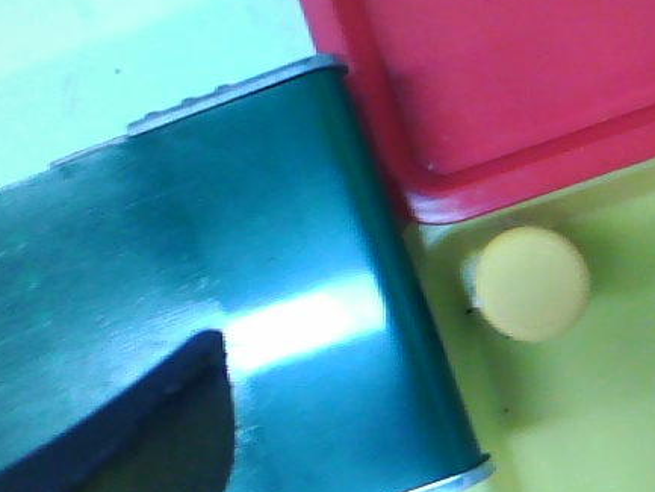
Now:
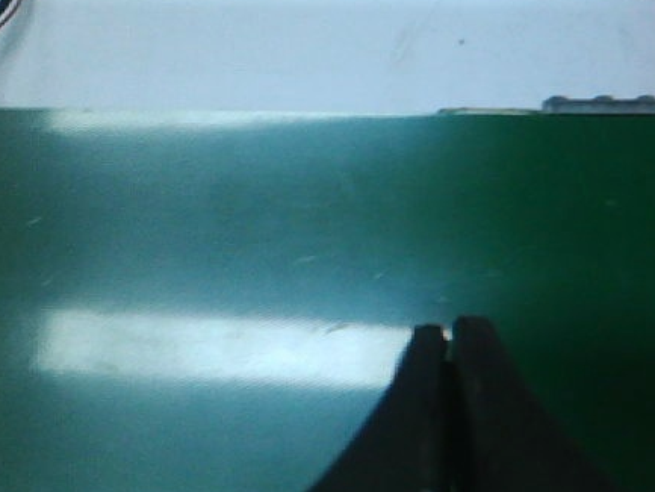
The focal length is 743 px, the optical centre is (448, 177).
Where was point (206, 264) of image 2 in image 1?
out of view
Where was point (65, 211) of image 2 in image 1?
out of view
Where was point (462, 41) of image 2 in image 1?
[117, 71]
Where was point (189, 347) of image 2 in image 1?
out of view
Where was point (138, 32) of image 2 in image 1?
out of view
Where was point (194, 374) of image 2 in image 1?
out of view
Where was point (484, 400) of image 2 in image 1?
on the gripper
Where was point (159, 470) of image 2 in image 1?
out of view
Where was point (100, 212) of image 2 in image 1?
out of view
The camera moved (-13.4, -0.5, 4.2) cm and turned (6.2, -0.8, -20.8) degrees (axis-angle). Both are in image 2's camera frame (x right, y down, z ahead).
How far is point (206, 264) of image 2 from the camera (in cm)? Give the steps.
In image 1: out of view, so can't triangulate
Depth by eye ≈ 22.3 cm
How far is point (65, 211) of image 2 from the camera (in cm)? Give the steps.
In image 1: out of view, so can't triangulate
Depth by eye ≈ 22.8 cm
